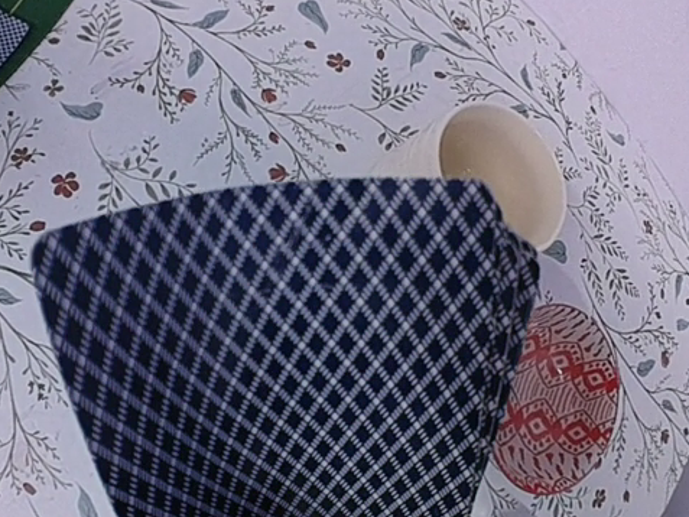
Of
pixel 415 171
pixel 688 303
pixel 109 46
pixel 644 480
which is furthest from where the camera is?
pixel 688 303

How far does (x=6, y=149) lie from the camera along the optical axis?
0.793 feet

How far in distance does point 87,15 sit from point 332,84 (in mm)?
179

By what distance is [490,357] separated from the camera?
6.0 cm

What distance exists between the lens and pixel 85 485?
0.221 meters

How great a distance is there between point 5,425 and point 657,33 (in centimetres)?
56.8

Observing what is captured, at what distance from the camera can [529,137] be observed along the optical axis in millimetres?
269

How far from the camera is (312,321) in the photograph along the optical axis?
57 mm

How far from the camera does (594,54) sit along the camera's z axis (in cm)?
41.3

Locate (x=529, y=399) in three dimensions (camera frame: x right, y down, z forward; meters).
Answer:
(0.129, 0.096, 0.315)

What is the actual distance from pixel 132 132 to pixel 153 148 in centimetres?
1.8

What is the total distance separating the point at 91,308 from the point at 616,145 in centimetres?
49.1

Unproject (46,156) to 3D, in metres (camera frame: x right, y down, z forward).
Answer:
(-0.175, -0.062, 0.251)

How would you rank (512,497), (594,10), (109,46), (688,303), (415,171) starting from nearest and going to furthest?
1. (415,171)
2. (109,46)
3. (512,497)
4. (594,10)
5. (688,303)

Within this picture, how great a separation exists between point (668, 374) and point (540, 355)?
190mm

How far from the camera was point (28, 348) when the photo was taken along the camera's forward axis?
0.226 m

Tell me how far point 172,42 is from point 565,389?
1.170ft

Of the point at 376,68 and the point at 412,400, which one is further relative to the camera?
the point at 376,68

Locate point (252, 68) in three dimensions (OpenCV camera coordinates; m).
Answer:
(-0.060, -0.127, 0.307)

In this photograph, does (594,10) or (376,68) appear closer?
(376,68)

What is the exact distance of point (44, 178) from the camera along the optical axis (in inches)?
9.75

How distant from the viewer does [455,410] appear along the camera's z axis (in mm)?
62
